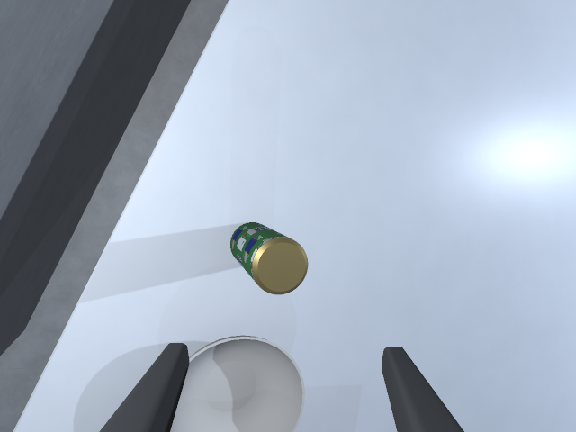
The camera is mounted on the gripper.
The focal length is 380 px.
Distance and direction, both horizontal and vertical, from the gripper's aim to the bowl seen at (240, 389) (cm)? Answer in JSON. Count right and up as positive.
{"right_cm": -6.0, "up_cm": -30.4}
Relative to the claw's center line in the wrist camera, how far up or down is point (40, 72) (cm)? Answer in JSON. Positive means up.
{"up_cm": 6.3}
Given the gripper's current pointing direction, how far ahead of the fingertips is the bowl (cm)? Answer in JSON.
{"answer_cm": 23.0}
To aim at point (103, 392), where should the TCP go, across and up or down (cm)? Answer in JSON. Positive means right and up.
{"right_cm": -21.0, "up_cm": -27.0}
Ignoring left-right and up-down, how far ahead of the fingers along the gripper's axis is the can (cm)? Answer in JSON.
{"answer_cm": 18.6}
